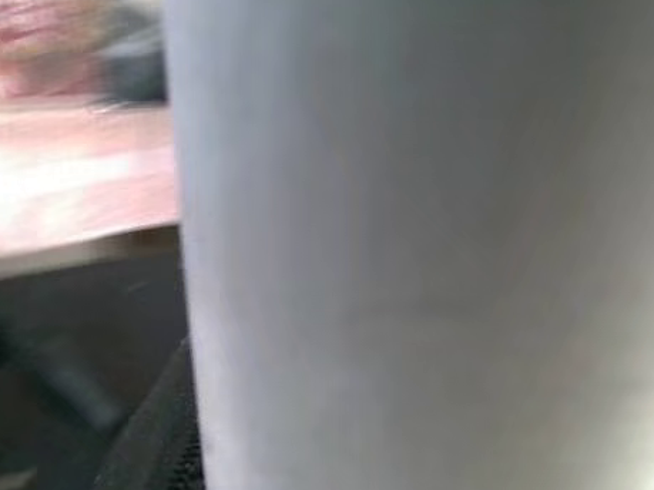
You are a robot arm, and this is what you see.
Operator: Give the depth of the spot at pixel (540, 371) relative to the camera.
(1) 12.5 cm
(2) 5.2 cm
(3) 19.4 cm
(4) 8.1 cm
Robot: (2)
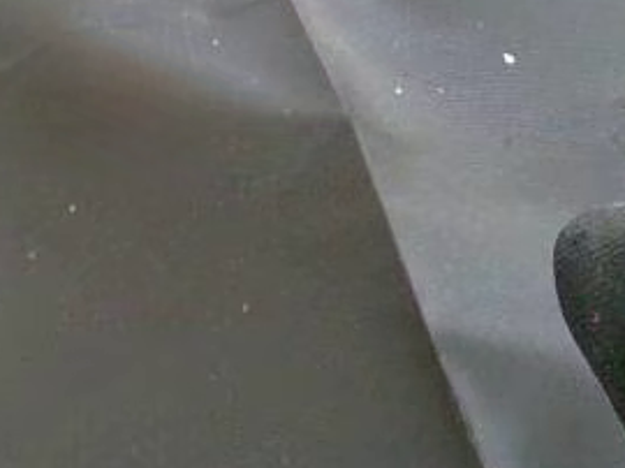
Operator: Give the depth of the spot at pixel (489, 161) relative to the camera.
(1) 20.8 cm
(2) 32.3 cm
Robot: (1)
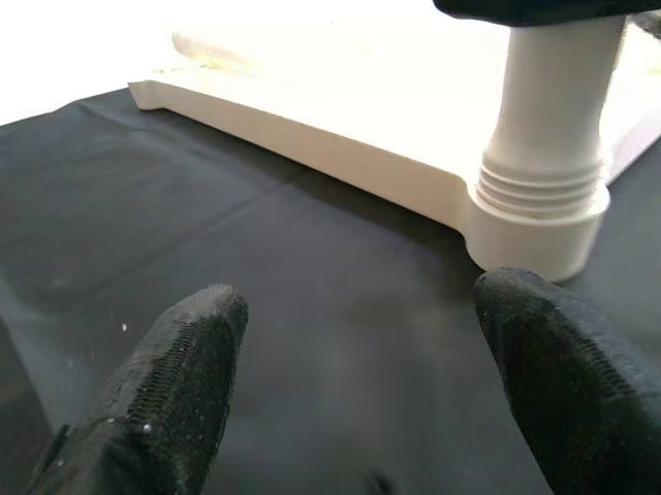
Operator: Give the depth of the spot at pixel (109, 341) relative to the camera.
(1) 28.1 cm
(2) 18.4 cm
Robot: (2)
